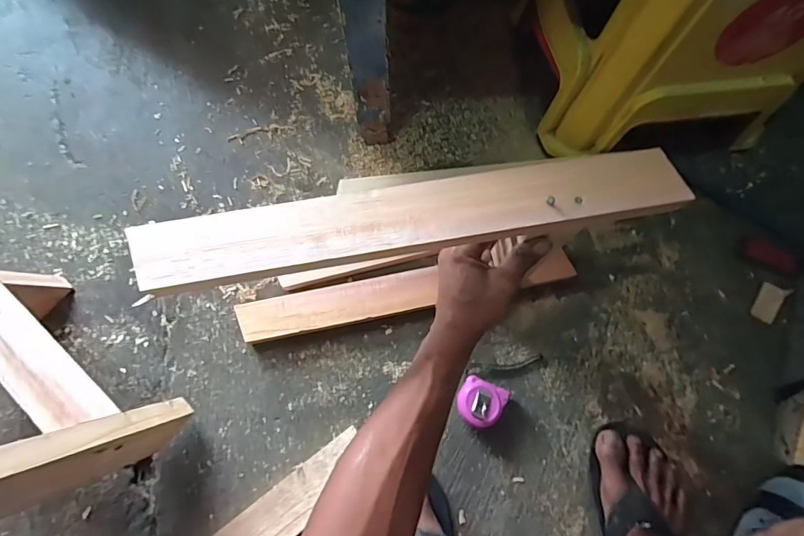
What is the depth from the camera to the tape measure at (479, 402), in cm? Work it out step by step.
Edge pixels: (457, 392), (501, 415)
Real size across the view ≈ 6.6 cm
Size in pixels = √((501 - 457)² + (415 - 392)²) = 50 px
Focal length ≈ 440 px
Depth = focal length × real size / size in pixels = 440 × 6.6 / 50 = 58.1 cm
